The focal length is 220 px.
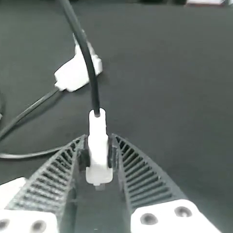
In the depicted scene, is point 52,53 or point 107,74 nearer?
point 107,74

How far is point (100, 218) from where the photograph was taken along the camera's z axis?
18.1cm

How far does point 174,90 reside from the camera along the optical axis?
0.252 m

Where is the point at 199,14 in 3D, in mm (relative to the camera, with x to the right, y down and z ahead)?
(125, -155, 335)

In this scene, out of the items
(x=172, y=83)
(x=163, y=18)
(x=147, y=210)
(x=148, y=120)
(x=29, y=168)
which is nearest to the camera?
(x=147, y=210)

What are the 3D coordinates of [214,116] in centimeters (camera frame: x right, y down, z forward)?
(10.2, 0.0, 23.0)

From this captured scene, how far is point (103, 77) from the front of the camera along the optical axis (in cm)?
27.2

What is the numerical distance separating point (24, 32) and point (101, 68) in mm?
153

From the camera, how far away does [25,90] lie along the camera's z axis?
26.6 cm

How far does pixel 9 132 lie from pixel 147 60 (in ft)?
0.609

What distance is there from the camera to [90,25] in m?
0.334

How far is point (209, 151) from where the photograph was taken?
8.21 inches

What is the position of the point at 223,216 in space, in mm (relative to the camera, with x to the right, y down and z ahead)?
(85, 79, 177)

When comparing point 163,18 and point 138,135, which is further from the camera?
point 163,18

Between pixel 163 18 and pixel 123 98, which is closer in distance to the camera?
pixel 123 98

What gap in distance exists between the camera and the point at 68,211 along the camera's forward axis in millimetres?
85

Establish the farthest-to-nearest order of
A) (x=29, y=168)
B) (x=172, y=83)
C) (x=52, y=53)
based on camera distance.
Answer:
(x=52, y=53), (x=172, y=83), (x=29, y=168)

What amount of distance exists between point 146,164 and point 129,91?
16.2 cm

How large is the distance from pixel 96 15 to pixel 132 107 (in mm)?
192

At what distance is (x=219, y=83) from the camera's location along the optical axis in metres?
0.254

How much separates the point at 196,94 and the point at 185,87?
1.5cm

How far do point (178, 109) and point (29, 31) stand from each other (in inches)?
10.02

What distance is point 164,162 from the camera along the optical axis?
8.07 inches
